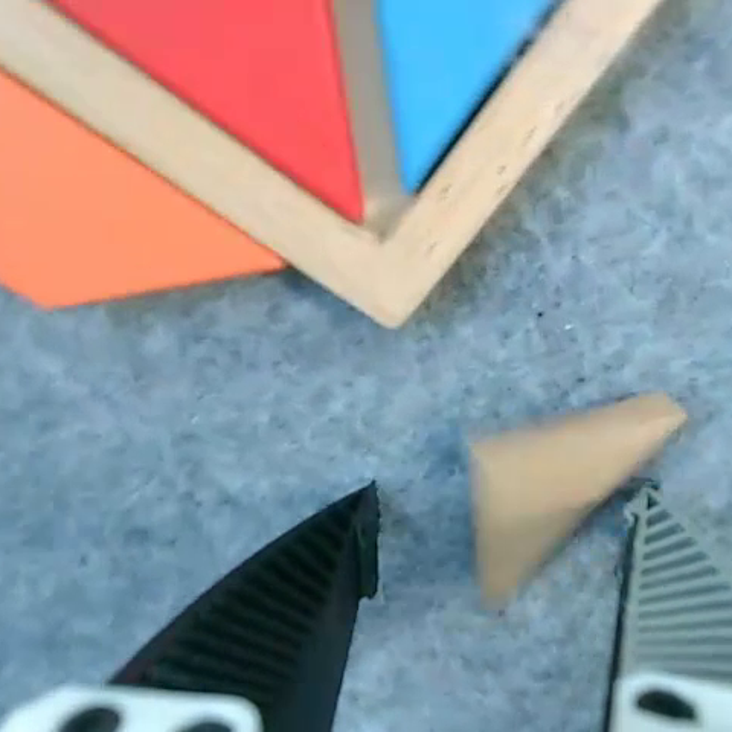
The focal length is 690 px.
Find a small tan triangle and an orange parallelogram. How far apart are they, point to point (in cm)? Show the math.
Small tan triangle: pixel (543, 476), depth: about 11.1 cm
Orange parallelogram: pixel (41, 205), depth: about 8.9 cm
Gap across the image: about 7.8 cm
Depth gap = 11.1 - 8.9 = 2.2 cm
Straight-line distance = sqrt(gap across the image^2 + depth gap^2) = sqrt(7.8^2 + 2.2^2) = 8.1 cm
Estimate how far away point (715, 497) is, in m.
0.122
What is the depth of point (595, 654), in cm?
13.8
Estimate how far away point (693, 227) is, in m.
0.101
